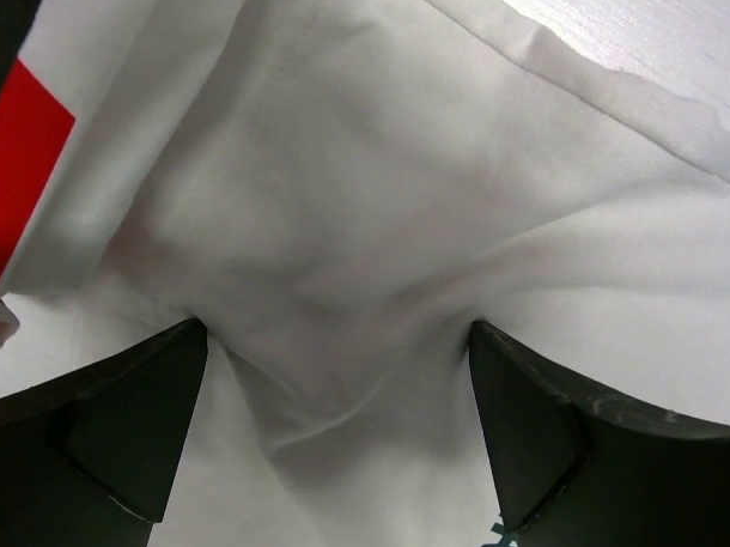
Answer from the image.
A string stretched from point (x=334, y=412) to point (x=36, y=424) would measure 10cm.
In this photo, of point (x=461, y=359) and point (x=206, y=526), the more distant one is point (x=206, y=526).
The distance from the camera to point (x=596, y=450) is 7cm.
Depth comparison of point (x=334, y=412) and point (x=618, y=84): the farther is point (x=334, y=412).
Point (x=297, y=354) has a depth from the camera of 15cm.
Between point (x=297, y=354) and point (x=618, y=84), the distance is 12cm.
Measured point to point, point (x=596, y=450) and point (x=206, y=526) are 17cm apart.
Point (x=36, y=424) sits 7cm from the camera.
